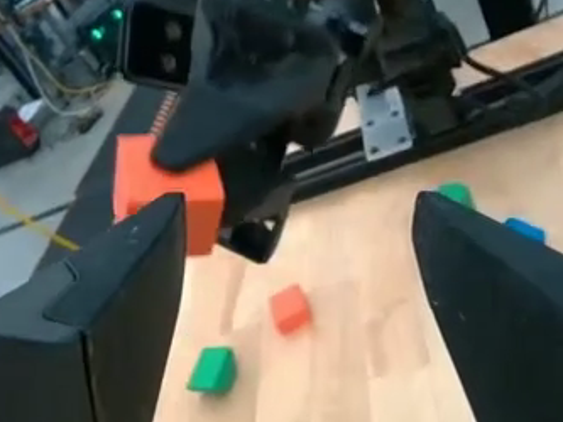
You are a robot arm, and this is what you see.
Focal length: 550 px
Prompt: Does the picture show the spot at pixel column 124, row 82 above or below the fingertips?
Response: above

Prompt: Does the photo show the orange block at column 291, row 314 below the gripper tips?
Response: yes

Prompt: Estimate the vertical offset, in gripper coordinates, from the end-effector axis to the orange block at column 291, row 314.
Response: down 254 millimeters

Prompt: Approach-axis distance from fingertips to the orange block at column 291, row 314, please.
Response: 295 millimeters

